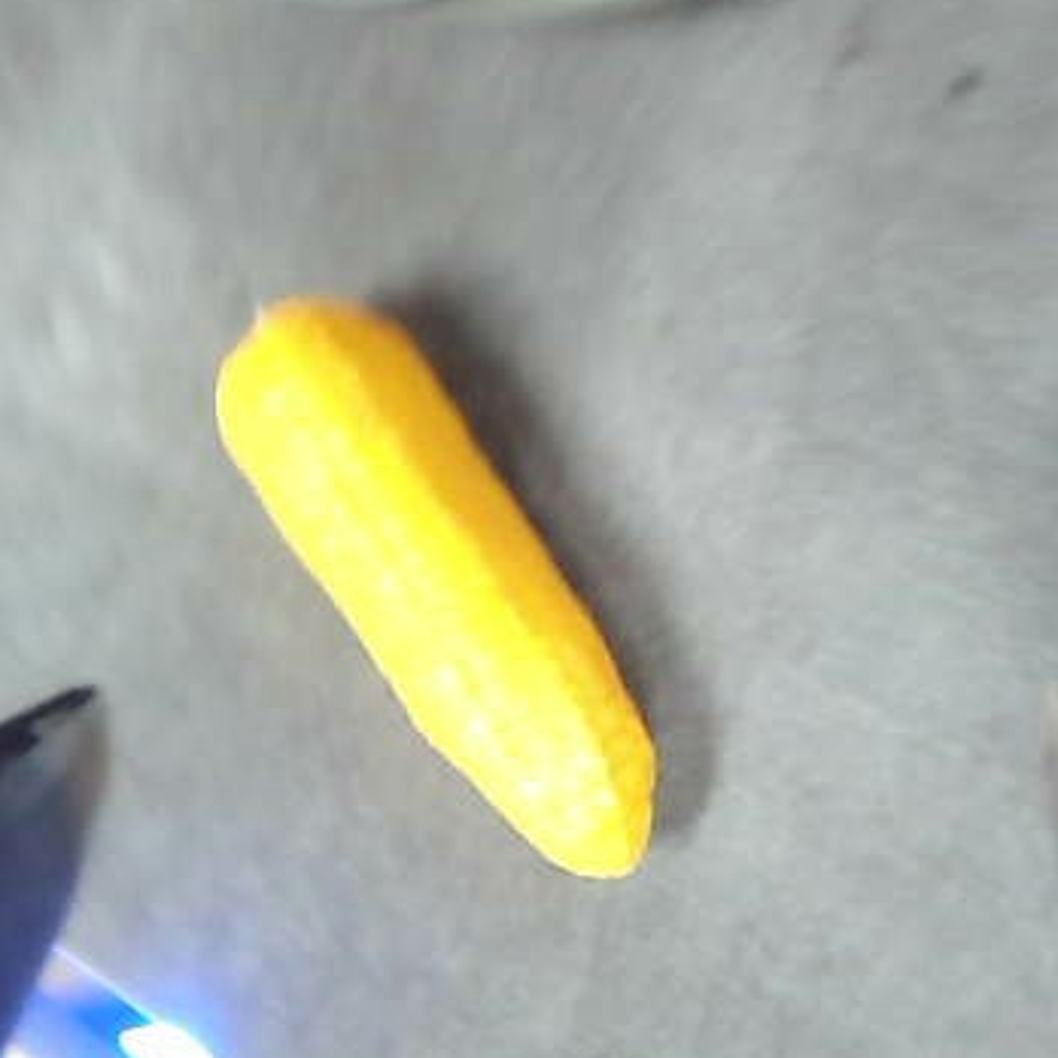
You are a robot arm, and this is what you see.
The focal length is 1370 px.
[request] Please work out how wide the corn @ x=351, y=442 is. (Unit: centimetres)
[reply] Probably around 4.0 cm.
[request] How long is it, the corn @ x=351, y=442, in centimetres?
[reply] 13.4 cm or so.
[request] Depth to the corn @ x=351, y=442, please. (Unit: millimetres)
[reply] I'd estimate 271 mm.
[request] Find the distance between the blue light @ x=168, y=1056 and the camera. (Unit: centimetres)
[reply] Somewhere near 31.0 cm.
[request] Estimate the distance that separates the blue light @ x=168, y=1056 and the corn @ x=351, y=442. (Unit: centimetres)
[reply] Around 15.1 cm, point to point.
